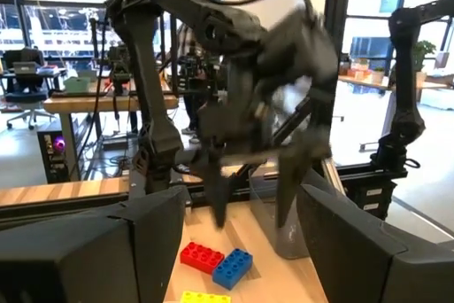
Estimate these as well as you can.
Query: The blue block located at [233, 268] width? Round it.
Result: I'd estimate 3 centimeters.
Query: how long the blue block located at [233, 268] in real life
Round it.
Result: close to 7 centimeters
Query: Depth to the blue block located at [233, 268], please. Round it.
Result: 42 centimeters from the camera.
